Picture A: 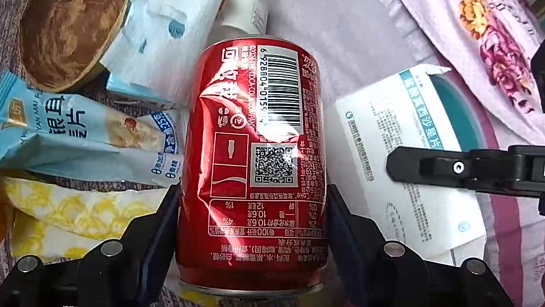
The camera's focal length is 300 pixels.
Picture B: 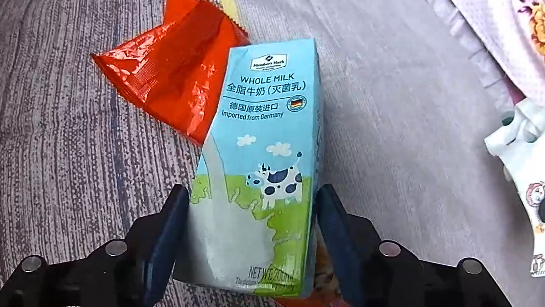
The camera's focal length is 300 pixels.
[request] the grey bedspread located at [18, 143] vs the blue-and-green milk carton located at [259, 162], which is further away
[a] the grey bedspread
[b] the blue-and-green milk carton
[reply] [a] the grey bedspread
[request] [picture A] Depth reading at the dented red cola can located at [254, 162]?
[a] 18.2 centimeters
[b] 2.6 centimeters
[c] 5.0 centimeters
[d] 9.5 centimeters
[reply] [d] 9.5 centimeters
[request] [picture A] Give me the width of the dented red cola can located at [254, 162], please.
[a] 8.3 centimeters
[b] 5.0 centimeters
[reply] [b] 5.0 centimeters
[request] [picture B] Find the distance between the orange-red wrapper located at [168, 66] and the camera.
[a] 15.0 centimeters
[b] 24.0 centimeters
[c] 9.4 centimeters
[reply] [a] 15.0 centimeters
